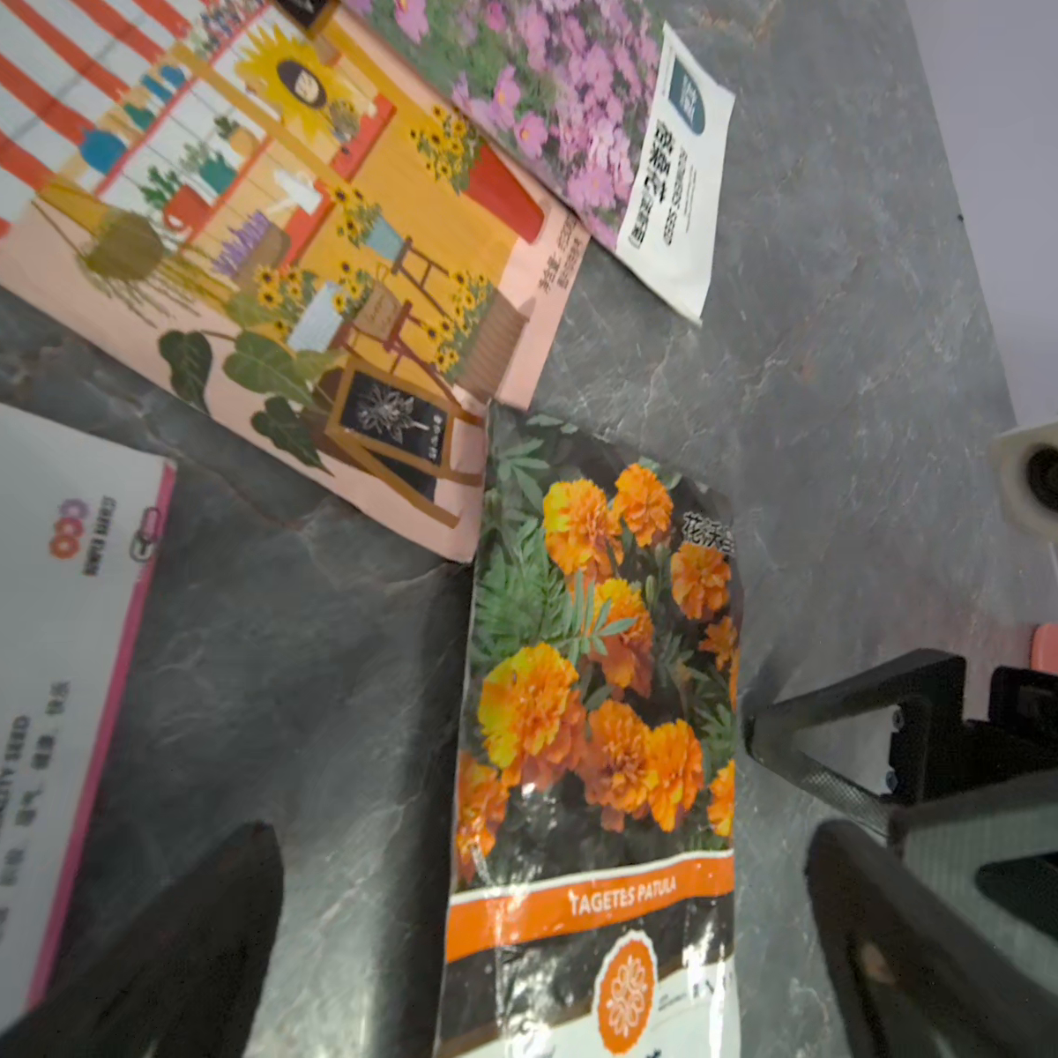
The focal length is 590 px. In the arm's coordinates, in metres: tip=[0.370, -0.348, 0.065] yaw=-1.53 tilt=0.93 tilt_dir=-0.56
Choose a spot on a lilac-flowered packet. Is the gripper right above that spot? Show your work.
Lilac-flowered packet: pixel (582, 85)
Spot straight below the gripper: (409, 811)
Gap right in the picture ~ 0.042 m
Gap up in the picture ~ 0.199 m
Picture right, in the arm's axes = (cos(yaw), sin(yaw)) = (cos(-1.53), sin(-1.53)) = (0.041, -0.999)
Picture up, in the arm's axes = (-sin(yaw), cos(yaw)) = (0.999, 0.041)
Move = gap right * picture right + gap up * picture up = 0.042 * (0.041, -0.999) + 0.199 * (0.999, 0.041) = (0.201, -0.034) m
New position = tip + move = (0.370, -0.348) + (0.201, -0.034) = (0.571, -0.382) m
Length of the move = sqrt(0.201**2 + (-0.034)**2) = 0.204 m
Lined up (within 0.02 m)? 0.204 >= 0.02, so no
